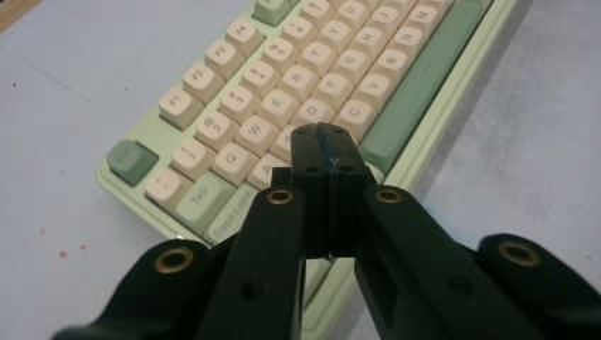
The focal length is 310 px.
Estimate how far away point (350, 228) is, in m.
0.088
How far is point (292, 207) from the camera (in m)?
0.075
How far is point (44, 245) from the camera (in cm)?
18.0
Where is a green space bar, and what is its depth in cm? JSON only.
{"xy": [389, 135], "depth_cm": 14.5}
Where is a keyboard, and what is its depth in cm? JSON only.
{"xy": [363, 65], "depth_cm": 16.4}
